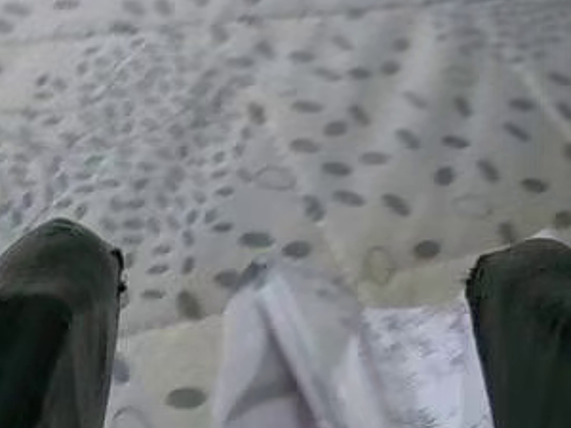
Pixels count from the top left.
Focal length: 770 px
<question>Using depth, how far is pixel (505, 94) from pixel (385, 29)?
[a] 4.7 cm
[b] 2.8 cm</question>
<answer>a</answer>
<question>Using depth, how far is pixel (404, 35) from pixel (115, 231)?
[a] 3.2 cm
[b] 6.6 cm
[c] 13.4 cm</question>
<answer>c</answer>
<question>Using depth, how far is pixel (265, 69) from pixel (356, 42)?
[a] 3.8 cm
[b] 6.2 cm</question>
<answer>a</answer>
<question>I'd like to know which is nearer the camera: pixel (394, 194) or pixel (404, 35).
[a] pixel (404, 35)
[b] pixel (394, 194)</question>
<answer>b</answer>
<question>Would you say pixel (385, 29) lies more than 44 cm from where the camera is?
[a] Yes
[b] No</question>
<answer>b</answer>
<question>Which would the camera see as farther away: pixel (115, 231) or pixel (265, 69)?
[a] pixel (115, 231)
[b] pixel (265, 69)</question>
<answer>b</answer>
